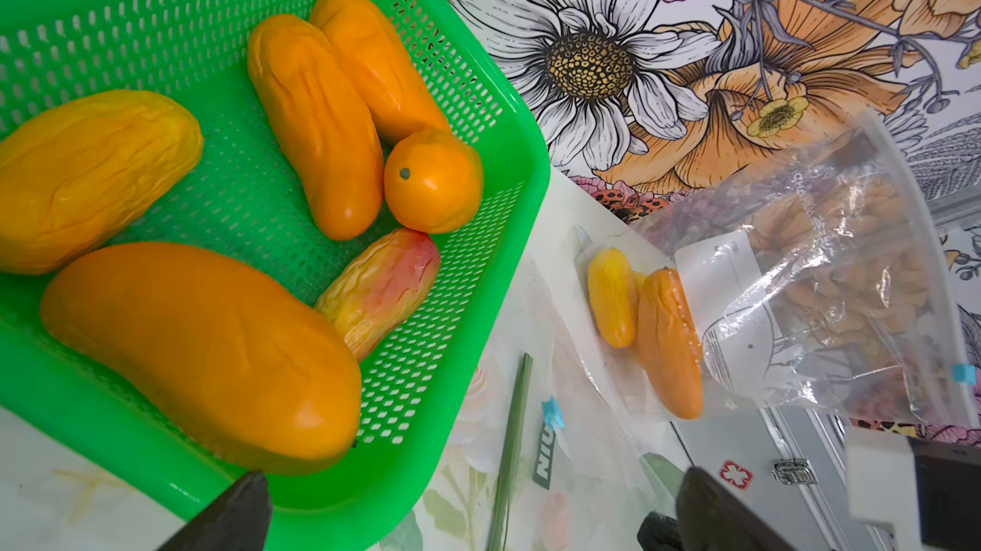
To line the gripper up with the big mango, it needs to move 5 inches to the left.
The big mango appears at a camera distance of 7 inches.
